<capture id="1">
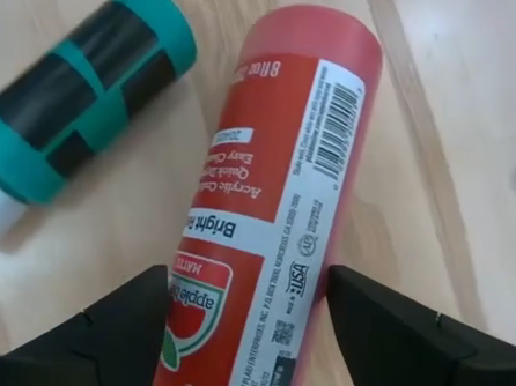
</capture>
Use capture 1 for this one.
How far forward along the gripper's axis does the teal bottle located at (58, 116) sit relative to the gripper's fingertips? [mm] 13
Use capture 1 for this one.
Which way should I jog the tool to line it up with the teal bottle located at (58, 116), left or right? left
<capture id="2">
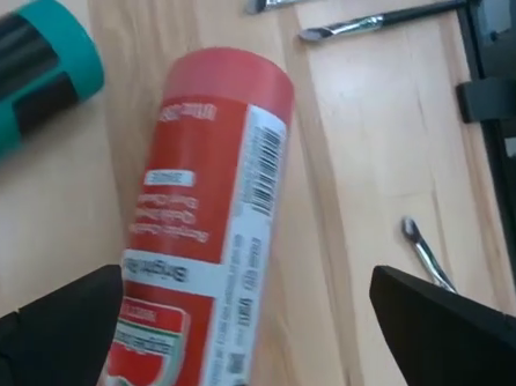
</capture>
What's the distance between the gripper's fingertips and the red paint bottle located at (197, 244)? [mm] 20
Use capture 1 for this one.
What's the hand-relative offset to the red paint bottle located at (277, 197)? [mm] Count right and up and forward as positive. (+4, +26, -5)
